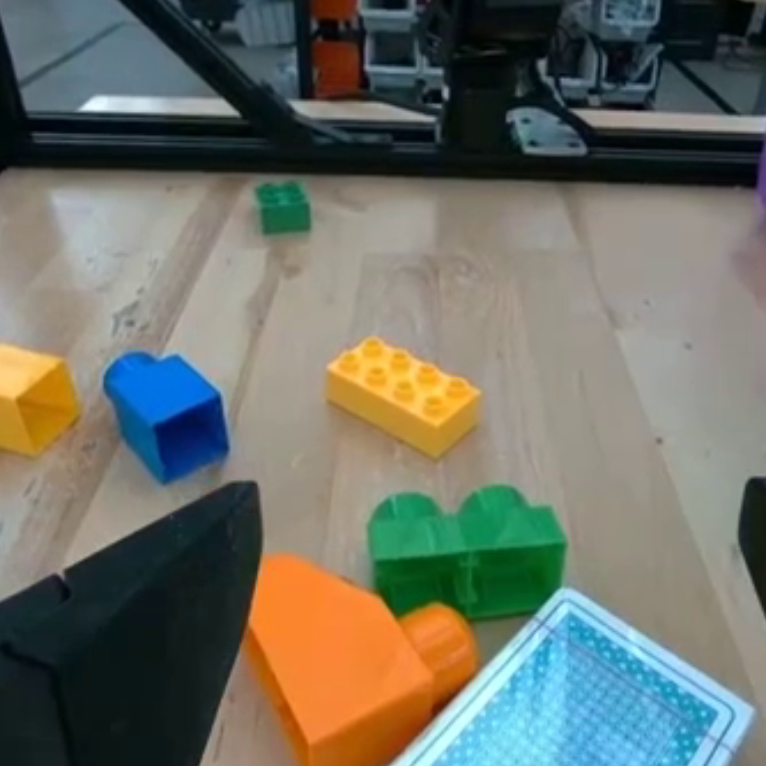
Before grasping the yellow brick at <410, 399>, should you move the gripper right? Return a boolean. False
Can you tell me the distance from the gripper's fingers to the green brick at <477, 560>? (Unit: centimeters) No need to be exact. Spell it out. Fourteen centimetres.
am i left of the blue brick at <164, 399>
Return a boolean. False
